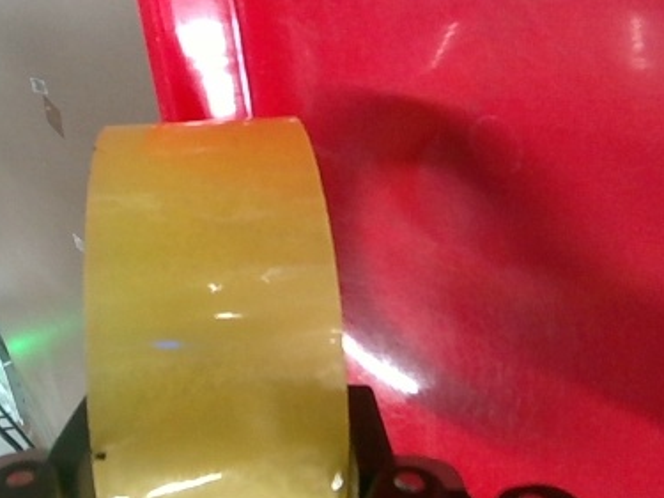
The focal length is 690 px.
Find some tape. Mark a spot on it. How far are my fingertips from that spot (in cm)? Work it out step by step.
Where the fingertips would meet: pixel (237, 420), depth ≈ 16.4 cm
Tape: pixel (216, 346), depth ≈ 12.8 cm
Ahead = object depth − fingertip depth = 12.8 − 16.4 = -3.6 cm
Right of the fingertips ≈ -0.1 cm
Down from the fingertips ≈ -2.7 cm
Distance = √(ahead² + right² + down²) = √((-3.6)² + (-0.1)² + (-2.7)²) = 4.5 cm
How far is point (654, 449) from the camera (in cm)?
16.8
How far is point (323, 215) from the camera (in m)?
0.138
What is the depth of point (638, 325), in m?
0.160
